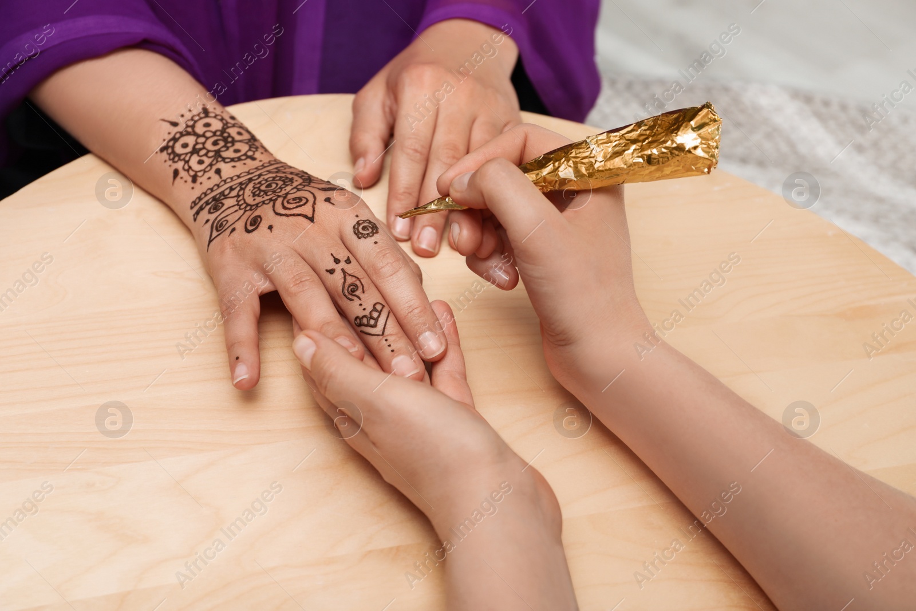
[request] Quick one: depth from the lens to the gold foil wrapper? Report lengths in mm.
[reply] About 372 millimeters.
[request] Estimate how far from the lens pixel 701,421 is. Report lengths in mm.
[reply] About 370 millimeters.
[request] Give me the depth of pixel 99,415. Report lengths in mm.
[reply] About 374 millimeters.
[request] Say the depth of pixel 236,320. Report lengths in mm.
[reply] About 395 millimeters.
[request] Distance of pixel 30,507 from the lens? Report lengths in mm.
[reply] About 347 millimeters.
